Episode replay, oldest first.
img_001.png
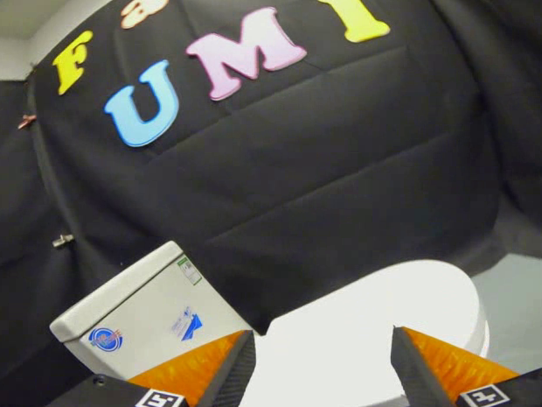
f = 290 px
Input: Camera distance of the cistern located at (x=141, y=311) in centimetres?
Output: I'd say 40.6 centimeters.
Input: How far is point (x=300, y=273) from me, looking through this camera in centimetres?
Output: I'd say 95.3 centimeters.
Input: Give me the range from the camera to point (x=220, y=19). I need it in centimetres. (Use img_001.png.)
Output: Looks like 82.8 centimeters.
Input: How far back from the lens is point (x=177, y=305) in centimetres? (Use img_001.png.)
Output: It's about 48.4 centimeters away.
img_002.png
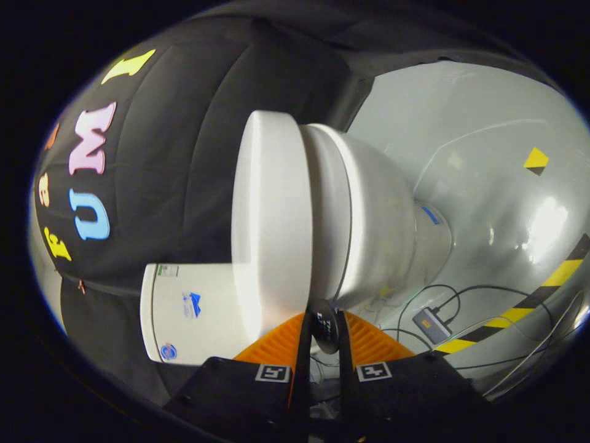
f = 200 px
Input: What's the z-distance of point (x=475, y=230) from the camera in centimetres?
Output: Point (x=475, y=230) sits about 25.3 centimeters away.
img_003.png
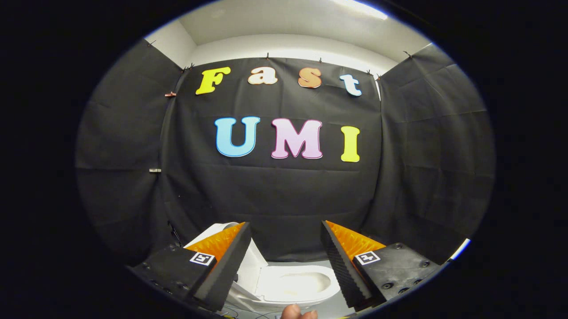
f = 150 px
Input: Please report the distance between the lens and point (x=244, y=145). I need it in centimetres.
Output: That's 91.0 centimeters.
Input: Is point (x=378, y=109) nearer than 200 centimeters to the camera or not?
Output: yes
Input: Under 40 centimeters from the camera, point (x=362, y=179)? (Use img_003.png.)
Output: no
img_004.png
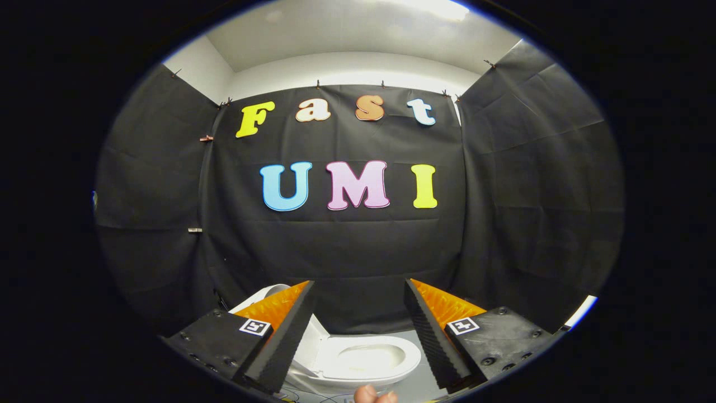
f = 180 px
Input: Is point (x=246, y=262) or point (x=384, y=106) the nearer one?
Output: Should be point (x=246, y=262).
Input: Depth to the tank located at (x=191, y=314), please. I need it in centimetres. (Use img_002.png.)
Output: Looks like 38.7 centimeters.
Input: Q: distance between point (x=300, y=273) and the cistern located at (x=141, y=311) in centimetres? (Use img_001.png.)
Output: It comes to 63.7 centimeters.
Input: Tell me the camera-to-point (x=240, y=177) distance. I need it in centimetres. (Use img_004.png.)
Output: Roughly 92.7 centimeters from the viewpoint.
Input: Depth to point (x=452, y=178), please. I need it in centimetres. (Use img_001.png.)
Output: 81.7 centimeters, roughly.
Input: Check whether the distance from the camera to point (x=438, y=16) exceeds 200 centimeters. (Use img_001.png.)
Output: no
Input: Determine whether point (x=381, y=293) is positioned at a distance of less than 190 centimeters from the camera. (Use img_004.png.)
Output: yes
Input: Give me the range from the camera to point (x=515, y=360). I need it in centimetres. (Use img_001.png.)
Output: About 40.9 centimeters.
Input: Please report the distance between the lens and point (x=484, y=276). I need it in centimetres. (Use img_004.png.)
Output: Point (x=484, y=276) sits about 88.8 centimeters away.
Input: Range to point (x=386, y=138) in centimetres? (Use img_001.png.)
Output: Close to 81.7 centimeters.
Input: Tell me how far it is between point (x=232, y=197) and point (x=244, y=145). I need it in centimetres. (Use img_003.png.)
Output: Around 40.9 centimeters, point to point.
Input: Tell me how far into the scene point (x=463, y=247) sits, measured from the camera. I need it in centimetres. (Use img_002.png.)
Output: I'd estimate 27.1 centimeters.
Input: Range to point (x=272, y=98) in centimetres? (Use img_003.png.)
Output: Around 93.8 centimeters.
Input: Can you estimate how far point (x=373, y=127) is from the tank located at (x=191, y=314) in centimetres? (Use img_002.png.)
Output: Roughly 82.9 centimeters in a straight line.
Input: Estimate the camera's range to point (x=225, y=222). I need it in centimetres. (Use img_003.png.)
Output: 90.1 centimeters.
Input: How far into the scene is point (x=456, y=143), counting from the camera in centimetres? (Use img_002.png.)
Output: Its depth is about 29.5 centimeters.
